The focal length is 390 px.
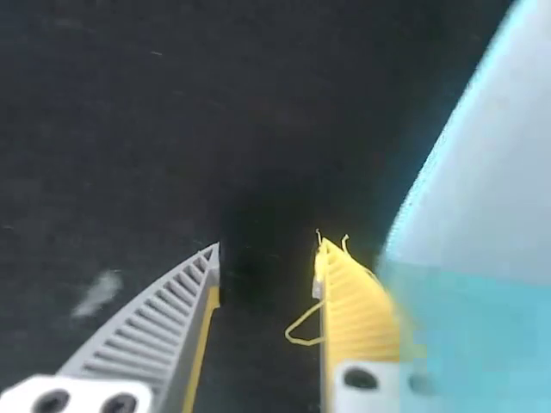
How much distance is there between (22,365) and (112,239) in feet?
0.176

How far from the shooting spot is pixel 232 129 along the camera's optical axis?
0.137 meters

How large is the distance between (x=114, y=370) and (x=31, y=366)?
7.9cm

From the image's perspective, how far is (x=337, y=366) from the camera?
0.079 metres

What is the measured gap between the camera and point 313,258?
5.65 inches

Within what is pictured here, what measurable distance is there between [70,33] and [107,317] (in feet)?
0.319

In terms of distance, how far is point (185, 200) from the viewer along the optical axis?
0.450 feet

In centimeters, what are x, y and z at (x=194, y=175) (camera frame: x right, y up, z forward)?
(-2.5, 0.9, 13.7)

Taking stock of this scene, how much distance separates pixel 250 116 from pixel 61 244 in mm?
78

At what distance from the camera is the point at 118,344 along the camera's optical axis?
8.7cm

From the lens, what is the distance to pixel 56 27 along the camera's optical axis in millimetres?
130

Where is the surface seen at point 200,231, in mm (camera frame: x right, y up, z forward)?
(-23, -11, 139)

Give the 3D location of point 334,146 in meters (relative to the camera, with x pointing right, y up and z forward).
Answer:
(0.025, 0.020, 0.141)

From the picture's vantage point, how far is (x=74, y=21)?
0.427 feet

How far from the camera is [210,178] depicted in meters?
0.137

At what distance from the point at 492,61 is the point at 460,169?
4.1 centimetres

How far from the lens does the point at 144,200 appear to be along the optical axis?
0.446ft

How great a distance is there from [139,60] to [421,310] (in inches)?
5.21
